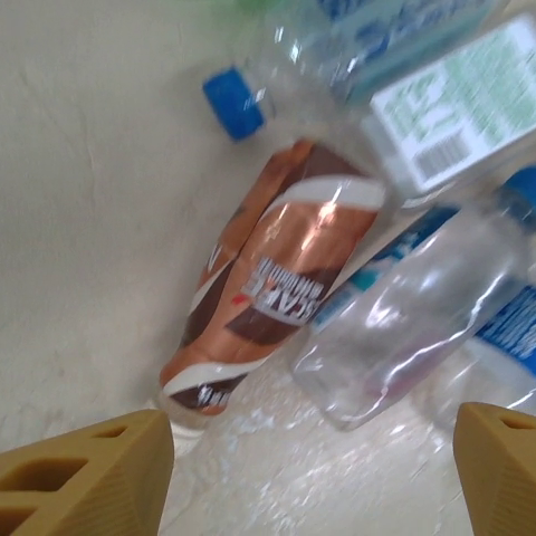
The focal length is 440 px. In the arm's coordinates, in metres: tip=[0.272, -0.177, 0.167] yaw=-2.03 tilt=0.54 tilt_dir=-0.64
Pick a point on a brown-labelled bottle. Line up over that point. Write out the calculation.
Brown-labelled bottle: pixel (277, 290)
Spot straight below the gripper: (282, 352)
Offset right in the picture ≈ -0.004 m
Offset up in the picture ≈ 0.030 m
Picture right, in the arm's axes = (cos(yaw), sin(yaw)) = (cos(-2.03), sin(-2.03)) = (-0.443, -0.896)
Picture up, in the arm's axes = (-sin(yaw), cos(yaw)) = (0.896, -0.443)
Move = offset right * picture right + offset up * picture up = -0.004 * (-0.443, -0.896) + 0.030 * (0.896, -0.443) = (0.029, -0.010) m
Target = tip + move = (0.272, -0.177) + (0.029, -0.010) = (0.301, -0.187) m
Distance to move = sqrt(0.029^2 + (-0.010)^2) = 0.031 m
Lined up before moving (within 0.02 m)? 0.031 >= 0.02, so no
